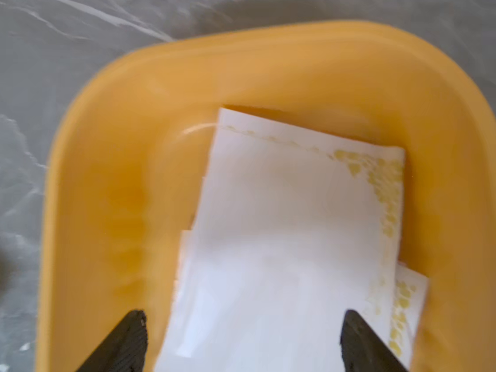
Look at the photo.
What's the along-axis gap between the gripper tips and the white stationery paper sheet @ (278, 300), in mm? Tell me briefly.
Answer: Close to 37 mm.
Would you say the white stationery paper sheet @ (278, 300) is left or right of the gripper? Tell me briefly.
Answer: Hmm, right.
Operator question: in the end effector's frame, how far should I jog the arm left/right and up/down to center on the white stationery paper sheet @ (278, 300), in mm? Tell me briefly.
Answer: You'd move 19 mm right and 32 mm down.
